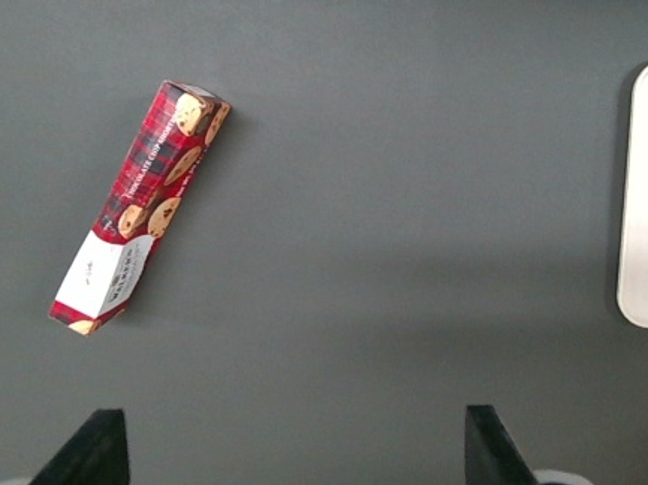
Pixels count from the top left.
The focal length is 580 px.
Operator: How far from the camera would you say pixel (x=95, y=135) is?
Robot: 520 mm
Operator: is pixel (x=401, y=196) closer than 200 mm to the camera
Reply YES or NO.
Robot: NO
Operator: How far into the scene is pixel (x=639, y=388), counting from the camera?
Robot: 575 mm
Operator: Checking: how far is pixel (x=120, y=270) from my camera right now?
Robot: 483 mm
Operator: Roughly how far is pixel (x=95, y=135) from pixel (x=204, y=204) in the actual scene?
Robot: 114 mm
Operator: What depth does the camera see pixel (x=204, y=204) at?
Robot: 536 mm
